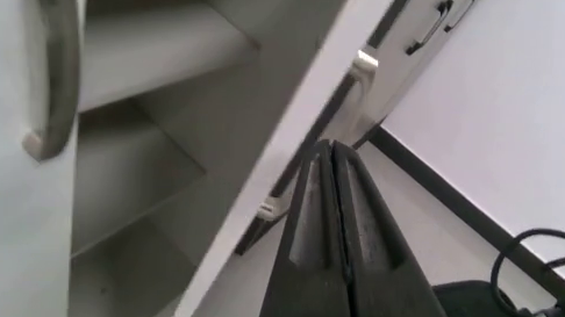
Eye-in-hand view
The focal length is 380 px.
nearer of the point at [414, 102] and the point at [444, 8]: the point at [444, 8]
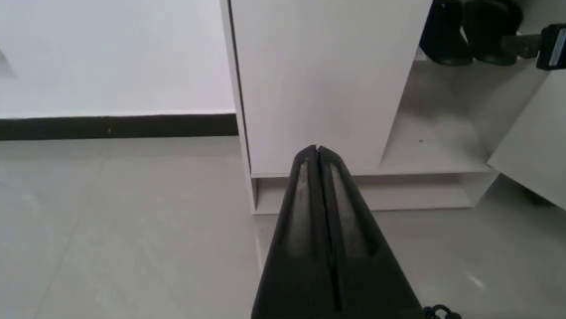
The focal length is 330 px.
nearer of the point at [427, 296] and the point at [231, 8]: the point at [231, 8]
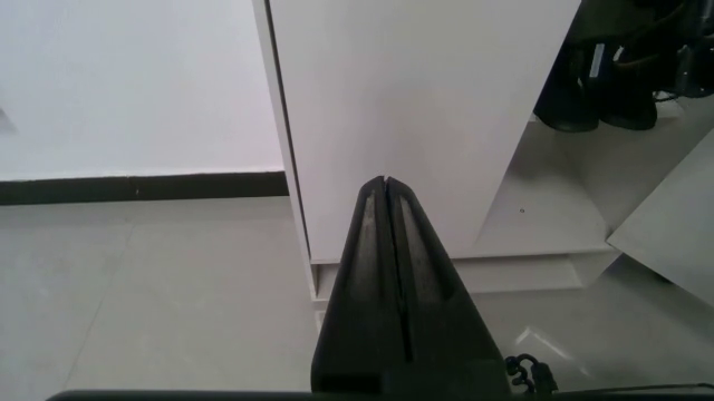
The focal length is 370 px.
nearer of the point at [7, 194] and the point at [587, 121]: the point at [587, 121]
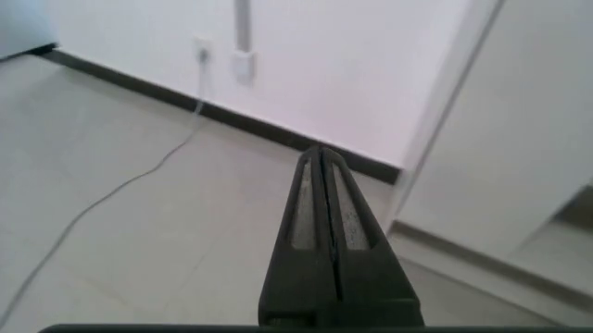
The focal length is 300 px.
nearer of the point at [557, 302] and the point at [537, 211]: the point at [537, 211]
